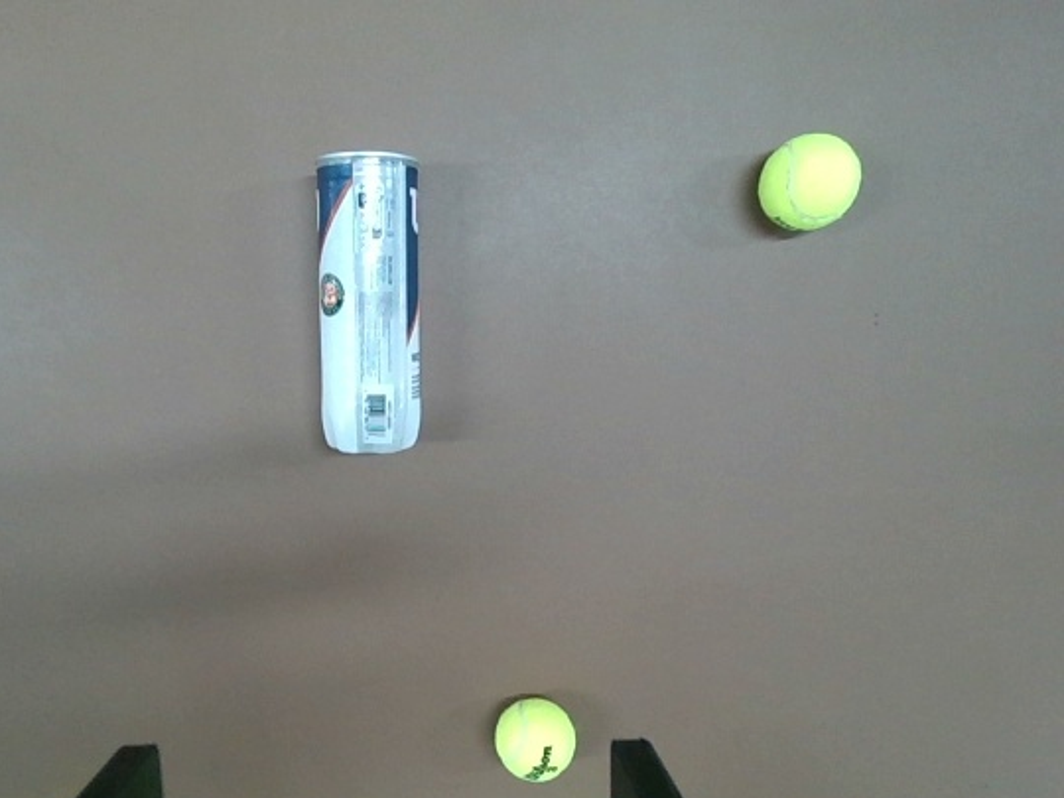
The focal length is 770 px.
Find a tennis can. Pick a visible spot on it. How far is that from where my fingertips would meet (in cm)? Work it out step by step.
Where the fingertips would meet: at (388, 753), depth ≈ 16.4 cm
Tennis can: at (369, 302), depth ≈ 53.9 cm
Ahead = object depth - fingertip depth = 53.9 - 16.4 = 37.5 cm
Right of the fingertips ≈ -3.8 cm
Down from the fingertips ≈ -18.2 cm
Distance = √(ahead² + right² + down²) = √(37.5² + (-3.8)² + (-18.2)²) = 41.9 cm
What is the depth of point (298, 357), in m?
0.613
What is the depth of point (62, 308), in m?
0.606
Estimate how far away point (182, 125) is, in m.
0.573
